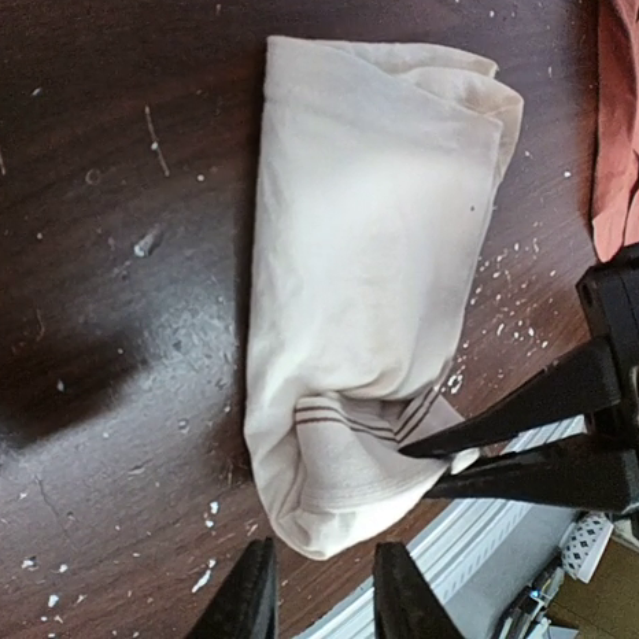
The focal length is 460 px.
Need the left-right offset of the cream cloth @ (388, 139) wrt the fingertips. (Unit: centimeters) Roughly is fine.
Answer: 2 cm right
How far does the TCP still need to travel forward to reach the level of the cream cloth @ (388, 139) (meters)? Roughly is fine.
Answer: 0.08 m
